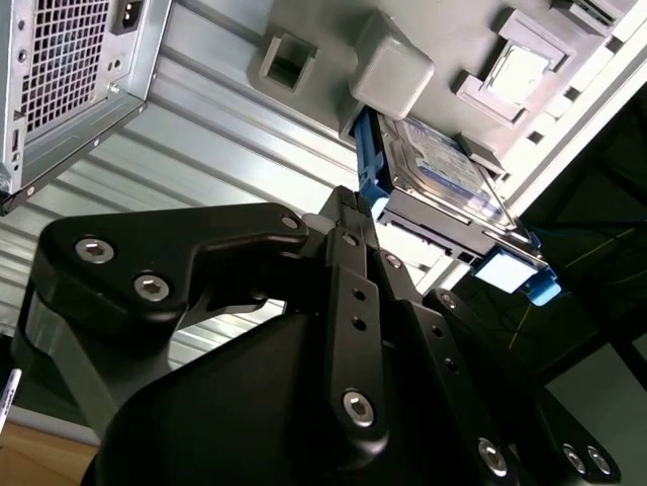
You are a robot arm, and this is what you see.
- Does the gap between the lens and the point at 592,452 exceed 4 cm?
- Yes
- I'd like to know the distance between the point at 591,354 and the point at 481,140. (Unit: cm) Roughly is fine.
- It comes to 173 cm.
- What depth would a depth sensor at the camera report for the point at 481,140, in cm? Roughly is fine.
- 33 cm.
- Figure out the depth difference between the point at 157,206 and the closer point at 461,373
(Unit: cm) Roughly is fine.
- The gap is 30 cm.
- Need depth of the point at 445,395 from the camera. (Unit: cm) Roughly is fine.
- Roughly 8 cm from the viewpoint.
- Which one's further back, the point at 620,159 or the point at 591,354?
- The point at 591,354, by depth.
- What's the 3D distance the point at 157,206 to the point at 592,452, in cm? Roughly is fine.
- About 38 cm apart.
